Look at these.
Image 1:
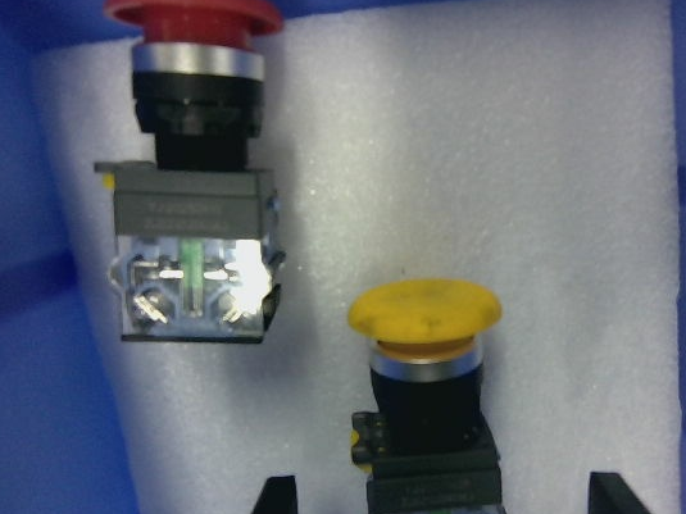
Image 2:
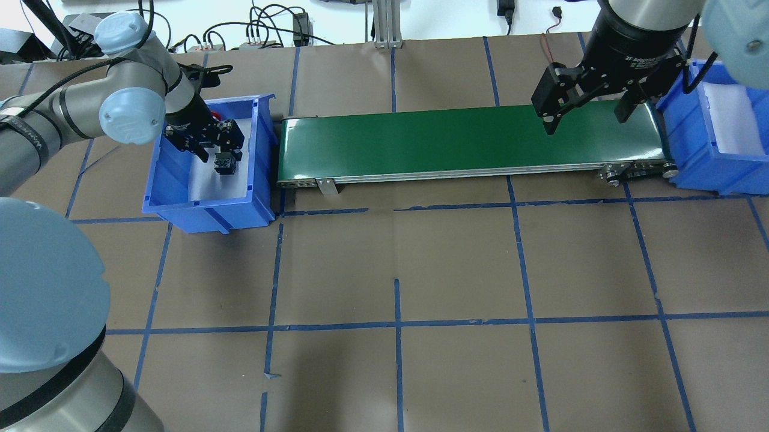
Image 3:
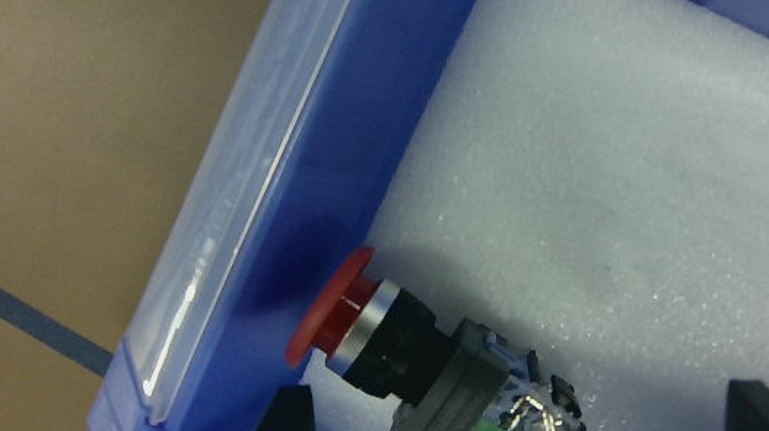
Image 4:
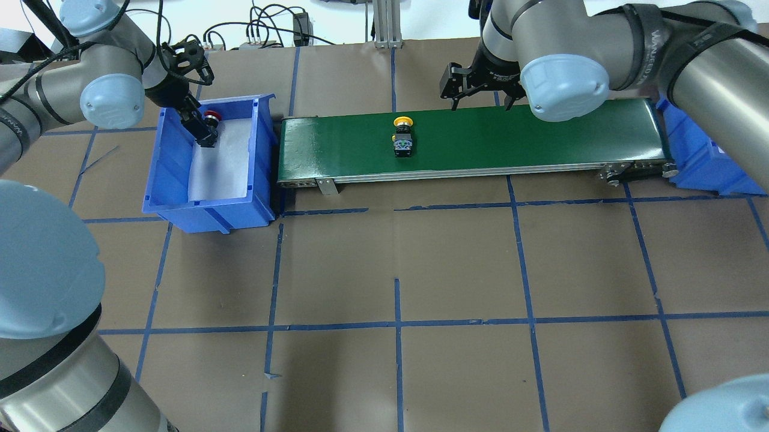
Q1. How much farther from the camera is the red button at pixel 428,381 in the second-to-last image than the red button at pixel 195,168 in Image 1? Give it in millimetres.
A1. 47 mm.

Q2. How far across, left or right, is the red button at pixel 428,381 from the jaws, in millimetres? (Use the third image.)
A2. 22 mm left.

